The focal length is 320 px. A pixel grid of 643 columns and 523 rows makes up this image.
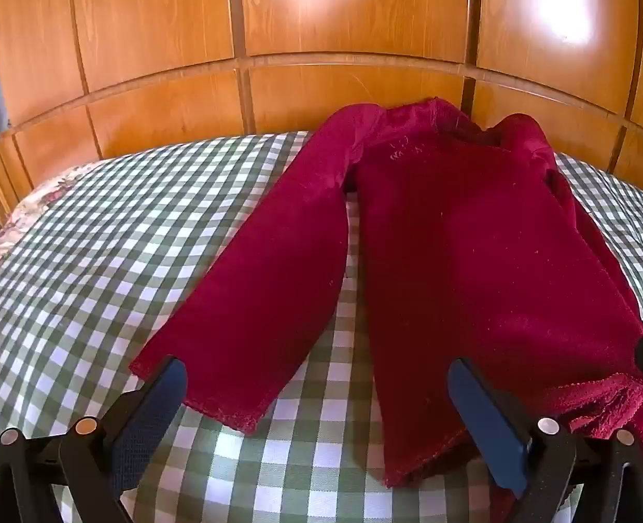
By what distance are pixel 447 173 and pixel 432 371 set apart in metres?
0.221

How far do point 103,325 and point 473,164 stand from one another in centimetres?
39.3

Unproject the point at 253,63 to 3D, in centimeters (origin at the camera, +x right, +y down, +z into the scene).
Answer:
(-11.8, -34.7, 47.2)

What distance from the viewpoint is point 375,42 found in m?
0.425

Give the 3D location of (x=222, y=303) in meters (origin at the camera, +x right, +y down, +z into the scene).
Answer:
(-0.074, 0.031, 0.231)

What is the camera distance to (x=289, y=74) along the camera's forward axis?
481mm

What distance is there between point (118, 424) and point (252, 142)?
48.9cm

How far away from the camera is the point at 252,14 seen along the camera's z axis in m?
0.411

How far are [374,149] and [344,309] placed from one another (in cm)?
28.0

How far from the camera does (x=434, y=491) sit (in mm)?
137

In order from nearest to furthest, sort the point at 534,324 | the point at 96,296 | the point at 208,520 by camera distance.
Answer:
1. the point at 208,520
2. the point at 534,324
3. the point at 96,296

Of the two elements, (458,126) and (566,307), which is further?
(458,126)

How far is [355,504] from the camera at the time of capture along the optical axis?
0.136m

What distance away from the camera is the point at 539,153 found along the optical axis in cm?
34.6

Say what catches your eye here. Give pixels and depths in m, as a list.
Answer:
- green-and-white checked bedcover (101, 246): 0.316 m
- glossy wooden wardrobe (349, 1): 0.384 m

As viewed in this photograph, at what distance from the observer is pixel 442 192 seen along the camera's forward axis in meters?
0.288

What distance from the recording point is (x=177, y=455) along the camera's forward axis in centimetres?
15.5

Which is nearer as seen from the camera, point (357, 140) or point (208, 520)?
point (208, 520)
